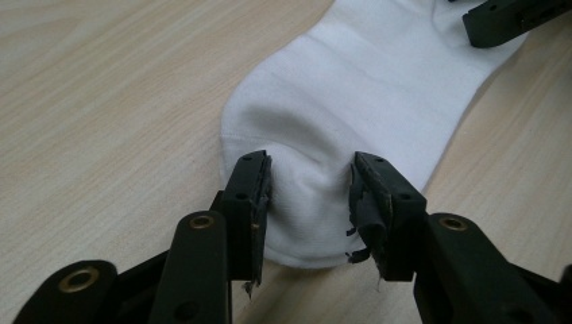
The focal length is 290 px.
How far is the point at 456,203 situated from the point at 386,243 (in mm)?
68

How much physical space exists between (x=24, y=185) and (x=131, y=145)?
4.0 cm

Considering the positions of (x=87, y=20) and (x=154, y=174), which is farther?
(x=87, y=20)

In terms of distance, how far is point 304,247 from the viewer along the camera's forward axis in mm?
90

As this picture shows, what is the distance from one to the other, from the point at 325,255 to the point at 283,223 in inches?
0.65

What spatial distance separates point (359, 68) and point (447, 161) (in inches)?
2.22

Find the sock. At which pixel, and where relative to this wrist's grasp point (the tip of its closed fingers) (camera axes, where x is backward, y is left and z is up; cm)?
[351, 87], offset (-1.3, -1.9, 4.0)

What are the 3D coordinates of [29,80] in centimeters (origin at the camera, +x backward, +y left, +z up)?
(-12.9, 11.4, 3.6)

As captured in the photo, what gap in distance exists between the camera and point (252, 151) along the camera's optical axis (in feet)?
0.336

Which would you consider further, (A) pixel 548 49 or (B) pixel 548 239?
(A) pixel 548 49

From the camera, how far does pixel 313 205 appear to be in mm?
92

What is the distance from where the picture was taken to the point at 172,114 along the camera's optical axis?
128 millimetres

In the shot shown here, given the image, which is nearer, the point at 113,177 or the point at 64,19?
the point at 113,177

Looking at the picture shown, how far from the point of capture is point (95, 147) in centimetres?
11.9

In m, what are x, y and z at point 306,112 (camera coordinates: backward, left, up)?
(-0.104, -0.007, 0.018)

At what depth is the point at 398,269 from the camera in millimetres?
72

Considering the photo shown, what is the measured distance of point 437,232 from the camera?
0.206 feet

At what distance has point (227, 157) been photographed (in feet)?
0.344
